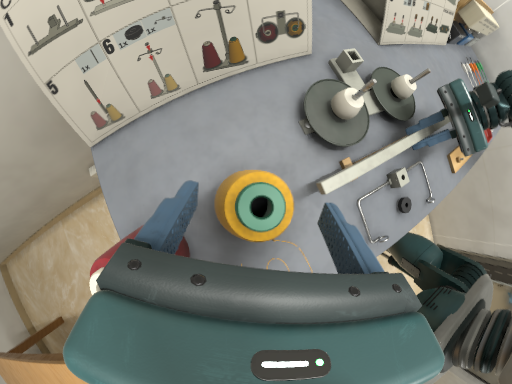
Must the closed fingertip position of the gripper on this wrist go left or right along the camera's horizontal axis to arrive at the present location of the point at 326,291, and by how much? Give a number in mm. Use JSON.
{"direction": "right", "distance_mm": 18}

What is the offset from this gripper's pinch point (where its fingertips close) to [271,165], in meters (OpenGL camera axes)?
(0.019, 0.047, -0.150)

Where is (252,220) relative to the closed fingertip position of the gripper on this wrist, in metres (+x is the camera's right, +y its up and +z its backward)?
(-0.006, -0.011, 0.011)

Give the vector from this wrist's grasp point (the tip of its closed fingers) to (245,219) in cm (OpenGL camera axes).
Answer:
(-1.1, -1.0, 1.1)

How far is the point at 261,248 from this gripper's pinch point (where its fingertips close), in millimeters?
161

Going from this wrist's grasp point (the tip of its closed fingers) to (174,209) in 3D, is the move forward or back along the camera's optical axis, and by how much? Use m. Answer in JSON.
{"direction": "back", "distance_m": 0.046}

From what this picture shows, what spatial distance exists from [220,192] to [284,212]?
0.262ft

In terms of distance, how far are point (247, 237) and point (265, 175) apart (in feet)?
0.159

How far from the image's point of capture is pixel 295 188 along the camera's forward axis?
0.998 ft

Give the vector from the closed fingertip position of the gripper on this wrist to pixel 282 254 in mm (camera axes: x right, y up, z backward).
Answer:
(35, -84, -146)

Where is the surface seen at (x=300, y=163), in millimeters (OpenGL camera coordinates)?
(67, 43, -306)

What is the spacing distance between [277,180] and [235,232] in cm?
5.0

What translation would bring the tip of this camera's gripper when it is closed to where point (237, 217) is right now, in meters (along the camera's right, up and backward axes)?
(-0.017, -0.010, 0.002)

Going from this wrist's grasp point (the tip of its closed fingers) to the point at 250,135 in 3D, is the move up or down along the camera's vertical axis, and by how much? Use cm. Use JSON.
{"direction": "up", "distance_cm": 9.2}

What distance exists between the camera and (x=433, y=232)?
123.0cm

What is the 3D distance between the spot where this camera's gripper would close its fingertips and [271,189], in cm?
1.5

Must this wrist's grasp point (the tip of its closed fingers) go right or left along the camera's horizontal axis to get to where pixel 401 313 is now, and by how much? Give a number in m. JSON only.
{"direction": "right", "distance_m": 0.047}

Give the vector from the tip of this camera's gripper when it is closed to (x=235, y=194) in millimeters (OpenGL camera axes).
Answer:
(-19, 7, -1)

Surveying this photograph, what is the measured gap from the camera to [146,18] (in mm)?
170

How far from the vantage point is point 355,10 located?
33.8 cm
